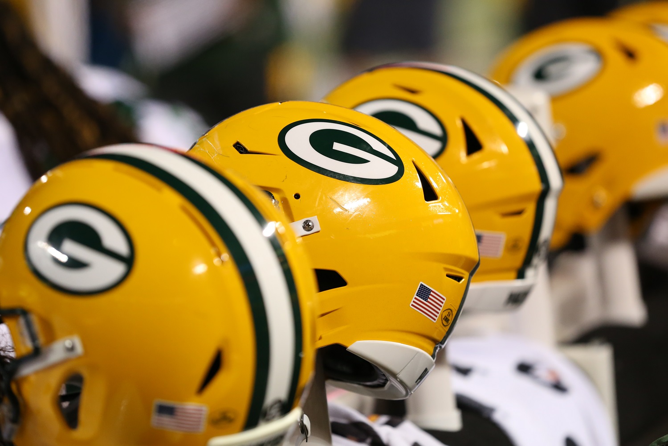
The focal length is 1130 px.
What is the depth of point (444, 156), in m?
1.19
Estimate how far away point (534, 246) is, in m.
1.22
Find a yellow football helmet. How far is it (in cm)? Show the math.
Location: (360, 234)
Edges: (284, 104), (433, 366)
Size in pixels = sqrt((433 - 284)**2 + (366 - 104)**2) = 301 px
Physical size ~ 26.4 cm
Distance = focal length * physical size / size in pixels = 1130 * 26.4 / 301 = 99.1 cm
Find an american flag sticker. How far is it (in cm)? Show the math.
Location: (179, 416)
Edges: (152, 415), (205, 419)
Size in pixels = sqrt((205 - 152)**2 + (419 - 415)**2) = 53 px
Physical size ~ 4.0 cm
Distance = focal length * physical size / size in pixels = 1130 * 4.0 / 53 = 85.3 cm
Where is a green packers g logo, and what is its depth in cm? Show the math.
Location: (340, 151)
Edges: (279, 134), (403, 170)
Size in pixels = sqrt((403 - 279)**2 + (170 - 134)**2) = 129 px
Physical size ~ 11.4 cm
Distance = focal length * physical size / size in pixels = 1130 * 11.4 / 129 = 99.9 cm
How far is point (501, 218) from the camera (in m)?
1.21
